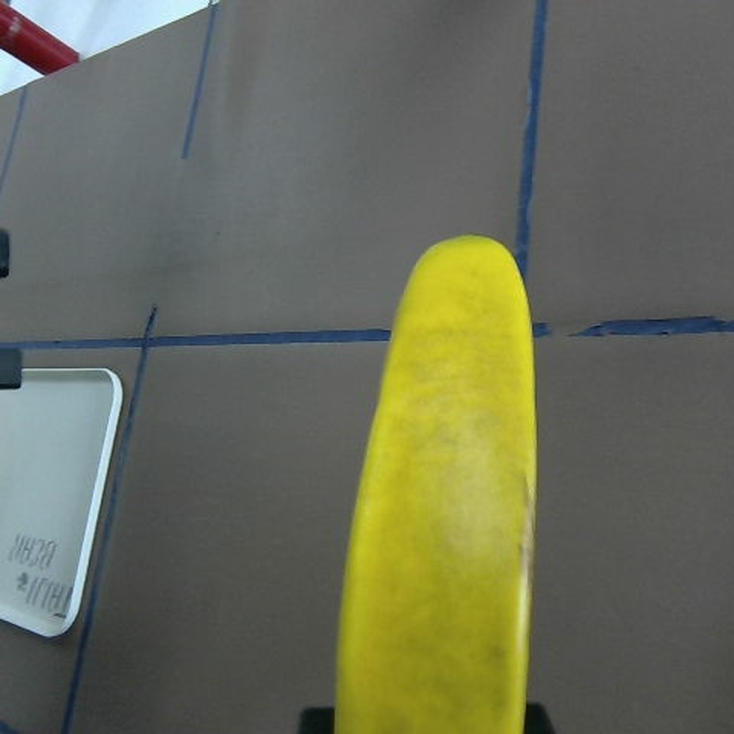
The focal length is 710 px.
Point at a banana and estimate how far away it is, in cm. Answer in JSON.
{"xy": [438, 574], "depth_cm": 11.9}
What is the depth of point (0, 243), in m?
0.431
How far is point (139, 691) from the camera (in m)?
0.607
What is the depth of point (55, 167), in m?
0.926
